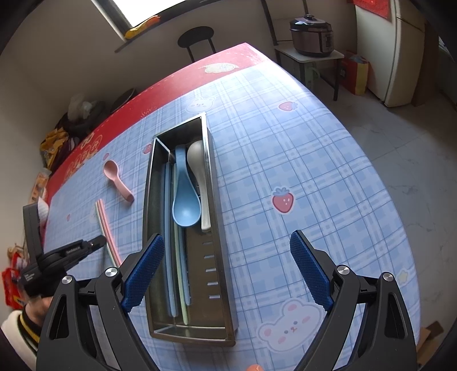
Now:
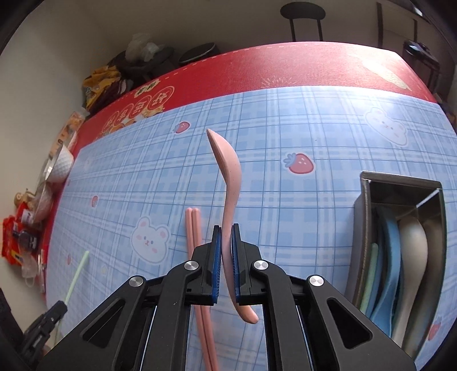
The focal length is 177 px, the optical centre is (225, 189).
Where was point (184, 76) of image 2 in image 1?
[107, 126]
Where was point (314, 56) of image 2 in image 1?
[173, 83]
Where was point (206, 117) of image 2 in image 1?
[115, 146]
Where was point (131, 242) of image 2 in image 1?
[88, 221]
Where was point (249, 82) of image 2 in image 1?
[135, 118]
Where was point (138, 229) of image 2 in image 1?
[90, 212]
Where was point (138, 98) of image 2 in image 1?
[83, 149]
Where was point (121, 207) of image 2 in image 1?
[82, 209]
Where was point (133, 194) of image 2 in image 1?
[87, 199]
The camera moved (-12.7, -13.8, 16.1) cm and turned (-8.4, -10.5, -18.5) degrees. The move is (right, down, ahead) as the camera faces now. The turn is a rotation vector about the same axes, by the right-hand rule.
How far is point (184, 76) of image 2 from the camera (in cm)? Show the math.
Match in image 1: (107, 126)
Lens distortion: too large to triangulate
Depth by eye ≈ 35.1 cm
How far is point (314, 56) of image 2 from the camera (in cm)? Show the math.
Match in image 1: (173, 83)
Lens distortion: too large to triangulate
Depth by eye ≈ 23.1 cm
